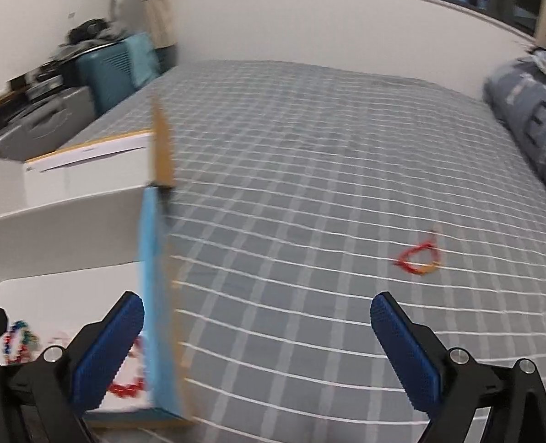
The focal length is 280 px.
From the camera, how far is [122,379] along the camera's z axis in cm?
23.3

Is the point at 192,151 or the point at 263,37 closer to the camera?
the point at 192,151

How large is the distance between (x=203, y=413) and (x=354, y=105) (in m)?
0.90

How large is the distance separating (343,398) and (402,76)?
3.798 ft

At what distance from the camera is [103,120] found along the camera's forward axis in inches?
30.83

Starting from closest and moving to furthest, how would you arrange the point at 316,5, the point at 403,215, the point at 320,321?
the point at 320,321, the point at 403,215, the point at 316,5

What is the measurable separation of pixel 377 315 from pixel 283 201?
0.37 metres

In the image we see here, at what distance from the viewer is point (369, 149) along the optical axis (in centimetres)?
63.2

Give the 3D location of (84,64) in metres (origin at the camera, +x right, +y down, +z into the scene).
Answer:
(-0.689, -0.583, 0.748)

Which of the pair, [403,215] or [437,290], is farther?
[403,215]

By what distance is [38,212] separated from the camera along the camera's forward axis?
254mm

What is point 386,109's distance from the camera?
81.5cm

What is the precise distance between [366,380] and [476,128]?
91.2cm

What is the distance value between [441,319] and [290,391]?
20.3 cm

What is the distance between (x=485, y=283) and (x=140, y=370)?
46.6 cm

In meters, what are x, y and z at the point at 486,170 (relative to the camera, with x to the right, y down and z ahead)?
(0.572, -0.132, 0.585)

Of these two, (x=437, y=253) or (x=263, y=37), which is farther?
(x=263, y=37)

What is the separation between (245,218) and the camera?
1.416 ft

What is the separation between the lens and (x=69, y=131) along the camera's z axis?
2.445ft

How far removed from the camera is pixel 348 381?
0.806 ft

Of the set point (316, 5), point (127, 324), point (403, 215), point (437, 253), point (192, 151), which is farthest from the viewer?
point (316, 5)

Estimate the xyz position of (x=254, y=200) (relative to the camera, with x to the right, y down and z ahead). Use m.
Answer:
(-0.031, -0.034, 0.467)

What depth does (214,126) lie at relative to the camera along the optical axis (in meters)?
0.72
